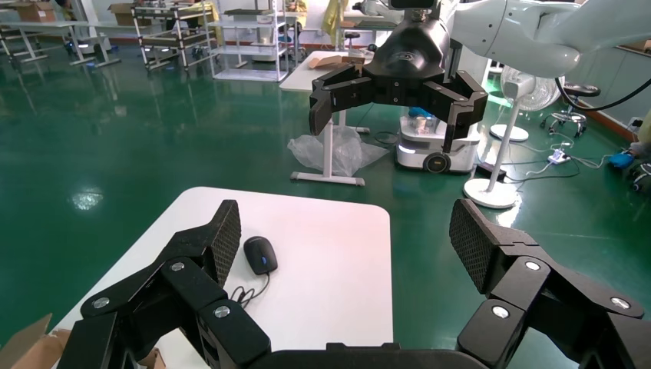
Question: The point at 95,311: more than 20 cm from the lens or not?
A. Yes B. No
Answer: B

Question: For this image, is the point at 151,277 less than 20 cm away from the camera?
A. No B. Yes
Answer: B

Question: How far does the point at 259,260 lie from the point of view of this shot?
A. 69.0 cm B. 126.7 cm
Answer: A

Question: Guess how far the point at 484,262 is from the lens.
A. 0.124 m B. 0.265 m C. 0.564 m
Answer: A

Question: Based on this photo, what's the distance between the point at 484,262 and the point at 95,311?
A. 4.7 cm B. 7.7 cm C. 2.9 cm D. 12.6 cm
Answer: D

